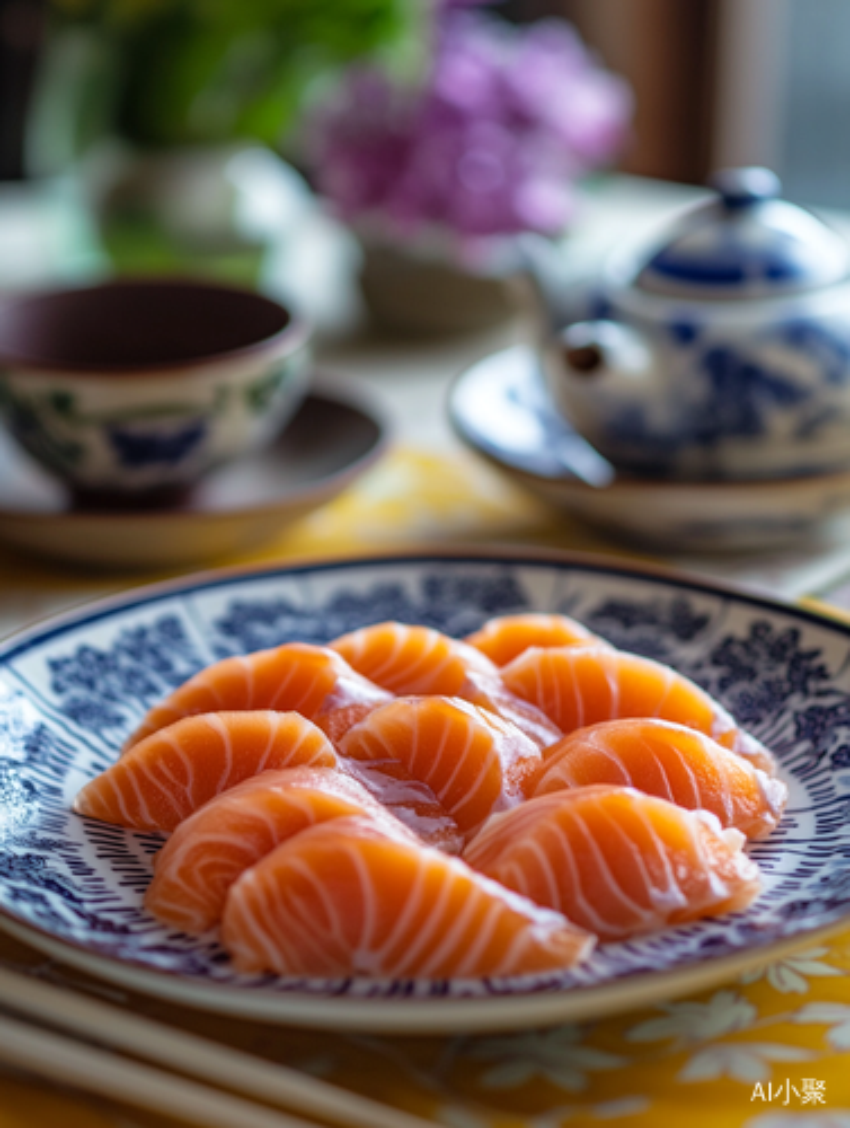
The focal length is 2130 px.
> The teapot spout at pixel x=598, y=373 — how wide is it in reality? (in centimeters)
3.2 cm
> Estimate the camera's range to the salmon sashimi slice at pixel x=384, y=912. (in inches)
18.8 in
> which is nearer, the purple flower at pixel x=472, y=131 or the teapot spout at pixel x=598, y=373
the teapot spout
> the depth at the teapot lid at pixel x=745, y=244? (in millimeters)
702 mm
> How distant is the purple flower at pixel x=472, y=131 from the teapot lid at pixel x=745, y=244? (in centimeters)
24.2 cm
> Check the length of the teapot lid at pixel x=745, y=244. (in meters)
0.066 m
